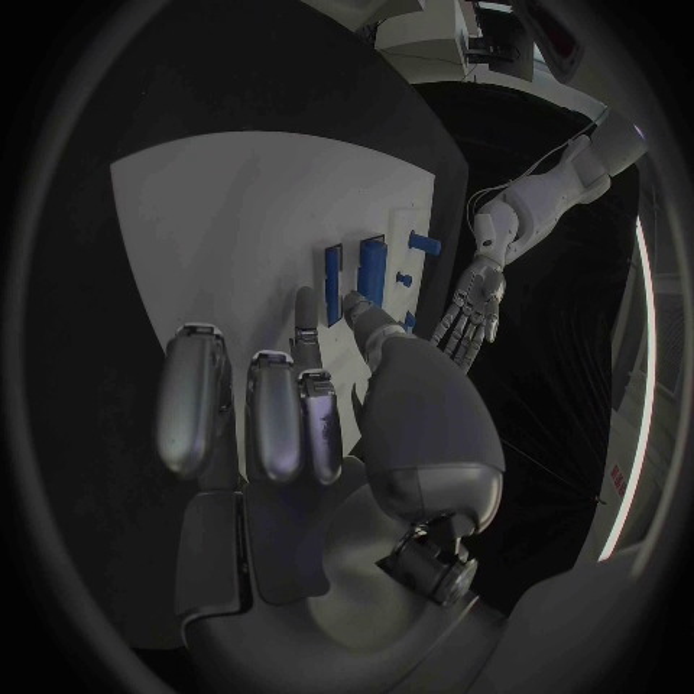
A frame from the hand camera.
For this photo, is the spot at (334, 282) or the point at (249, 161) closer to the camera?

point at (249, 161)

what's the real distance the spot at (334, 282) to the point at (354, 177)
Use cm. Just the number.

8

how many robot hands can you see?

two robot hands

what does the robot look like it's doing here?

it seems to be reaching for or handling blue parts on a pale board.

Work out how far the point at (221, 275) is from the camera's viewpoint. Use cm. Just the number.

10

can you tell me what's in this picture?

a dark robot hand in the foreground reaches over a pale board with blue parts on it, while another robot arm and hand hang off to the right against a black backdrop.

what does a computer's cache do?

it keeps frequently used data close at hand so it can be fetched faster.

